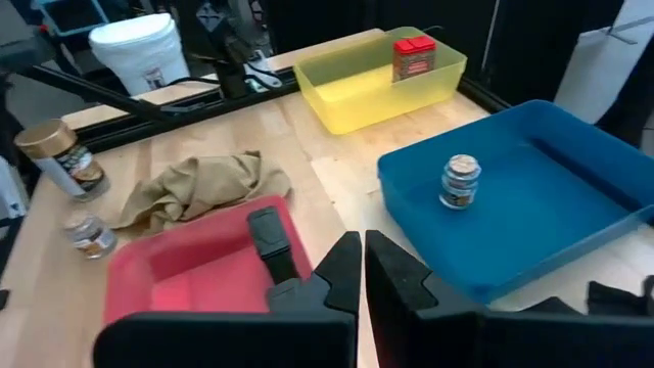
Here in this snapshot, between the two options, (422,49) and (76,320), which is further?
(422,49)

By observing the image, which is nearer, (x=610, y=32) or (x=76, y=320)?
(x=76, y=320)

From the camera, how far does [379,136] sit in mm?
520

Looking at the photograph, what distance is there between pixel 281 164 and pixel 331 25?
1043mm

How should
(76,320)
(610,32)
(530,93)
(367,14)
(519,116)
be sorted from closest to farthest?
(76,320), (519,116), (367,14), (530,93), (610,32)

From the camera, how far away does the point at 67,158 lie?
0.446 meters

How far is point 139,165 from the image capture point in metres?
0.540

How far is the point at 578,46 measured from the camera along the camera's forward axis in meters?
2.219

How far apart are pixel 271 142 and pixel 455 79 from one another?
0.321 metres

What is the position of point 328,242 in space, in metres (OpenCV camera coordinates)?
(0.001, 0.067, 0.391)

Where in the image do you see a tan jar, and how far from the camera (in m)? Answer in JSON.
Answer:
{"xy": [56, 158], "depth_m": 0.437}

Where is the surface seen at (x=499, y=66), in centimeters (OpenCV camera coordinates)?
(78.3, -54.3, 149.4)

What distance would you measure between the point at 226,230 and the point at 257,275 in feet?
0.200

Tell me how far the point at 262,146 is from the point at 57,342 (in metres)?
0.348

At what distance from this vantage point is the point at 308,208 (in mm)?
433

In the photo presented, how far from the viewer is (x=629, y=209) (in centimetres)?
36.8

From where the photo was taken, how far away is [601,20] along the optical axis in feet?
7.340

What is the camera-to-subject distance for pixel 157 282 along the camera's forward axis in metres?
0.375
